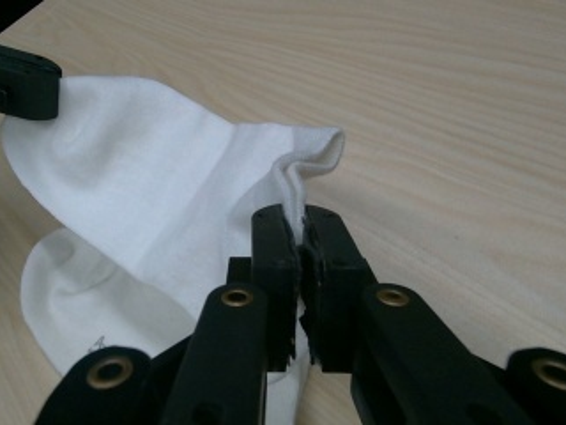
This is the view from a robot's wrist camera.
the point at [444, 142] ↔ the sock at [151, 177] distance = 157 millimetres.
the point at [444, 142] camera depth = 217 millimetres.
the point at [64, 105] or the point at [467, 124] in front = The point at [64, 105].
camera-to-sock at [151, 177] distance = 172 millimetres.
